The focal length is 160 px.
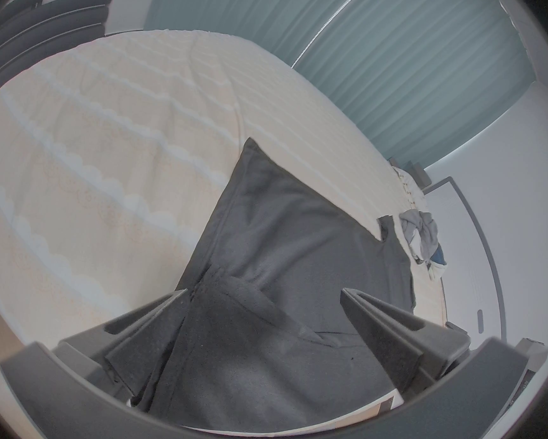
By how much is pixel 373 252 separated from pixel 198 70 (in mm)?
524

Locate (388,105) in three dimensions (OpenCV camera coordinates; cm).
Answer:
(102.9, -98.6, 109.0)

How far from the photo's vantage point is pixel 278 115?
0.328m

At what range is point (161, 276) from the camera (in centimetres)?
10.7

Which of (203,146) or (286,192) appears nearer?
(203,146)

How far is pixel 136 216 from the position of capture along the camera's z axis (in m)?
0.109

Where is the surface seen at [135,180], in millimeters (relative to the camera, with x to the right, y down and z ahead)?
(-124, -34, 117)

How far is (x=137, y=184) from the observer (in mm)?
117

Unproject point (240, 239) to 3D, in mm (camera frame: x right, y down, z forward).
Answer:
(-31, 18, 151)

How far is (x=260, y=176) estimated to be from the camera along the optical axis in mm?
195

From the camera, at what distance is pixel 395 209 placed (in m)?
0.597

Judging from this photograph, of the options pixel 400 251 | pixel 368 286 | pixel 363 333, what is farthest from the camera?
pixel 400 251

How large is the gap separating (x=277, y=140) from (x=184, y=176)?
0.185 m

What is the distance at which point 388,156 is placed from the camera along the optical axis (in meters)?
1.479

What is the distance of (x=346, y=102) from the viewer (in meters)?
1.181

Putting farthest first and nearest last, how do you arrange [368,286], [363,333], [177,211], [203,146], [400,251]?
[400,251] → [368,286] → [203,146] → [177,211] → [363,333]

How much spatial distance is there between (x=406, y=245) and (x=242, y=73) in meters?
0.783

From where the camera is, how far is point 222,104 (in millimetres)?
235

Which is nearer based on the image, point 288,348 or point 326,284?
point 288,348

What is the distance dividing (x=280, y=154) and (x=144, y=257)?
0.234 metres

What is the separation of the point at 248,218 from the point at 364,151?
2.550ft

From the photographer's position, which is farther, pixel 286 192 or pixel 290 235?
pixel 286 192

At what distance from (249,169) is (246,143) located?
5.0 centimetres
